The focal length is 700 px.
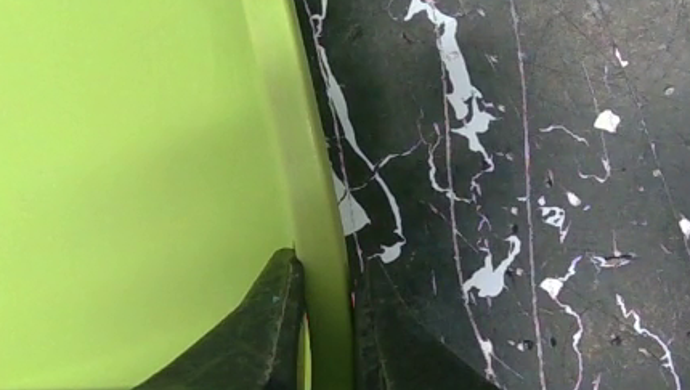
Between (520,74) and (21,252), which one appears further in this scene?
(21,252)

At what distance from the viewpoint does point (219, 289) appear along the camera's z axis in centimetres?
20.9

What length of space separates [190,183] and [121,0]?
57mm

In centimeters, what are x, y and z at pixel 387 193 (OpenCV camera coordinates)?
(1.3, -0.1, 20.6)

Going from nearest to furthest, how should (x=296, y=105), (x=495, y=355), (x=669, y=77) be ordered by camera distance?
(x=296, y=105) → (x=669, y=77) → (x=495, y=355)

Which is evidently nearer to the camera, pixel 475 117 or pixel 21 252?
pixel 475 117

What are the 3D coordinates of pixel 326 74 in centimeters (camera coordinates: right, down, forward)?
(-0.5, -3.5, 20.4)

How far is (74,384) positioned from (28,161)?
7.4 centimetres

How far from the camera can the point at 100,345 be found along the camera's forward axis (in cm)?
22.2

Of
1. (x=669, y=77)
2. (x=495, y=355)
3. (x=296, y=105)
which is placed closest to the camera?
(x=296, y=105)

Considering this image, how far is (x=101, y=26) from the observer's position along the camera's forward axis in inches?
8.03

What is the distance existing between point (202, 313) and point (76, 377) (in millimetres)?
53

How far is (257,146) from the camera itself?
0.656ft

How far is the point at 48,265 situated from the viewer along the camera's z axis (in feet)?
0.72

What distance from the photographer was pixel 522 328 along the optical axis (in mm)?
204

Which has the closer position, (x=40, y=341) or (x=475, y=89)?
(x=475, y=89)

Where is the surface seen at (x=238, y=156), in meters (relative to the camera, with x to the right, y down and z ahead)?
(-0.031, -0.011, 0.202)

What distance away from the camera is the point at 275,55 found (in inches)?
5.60

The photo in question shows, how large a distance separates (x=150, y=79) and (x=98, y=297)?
0.07m

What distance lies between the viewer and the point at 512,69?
7.62 inches

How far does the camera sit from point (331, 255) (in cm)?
13.9

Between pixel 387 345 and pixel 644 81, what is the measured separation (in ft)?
0.43

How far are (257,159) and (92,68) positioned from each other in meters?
0.06
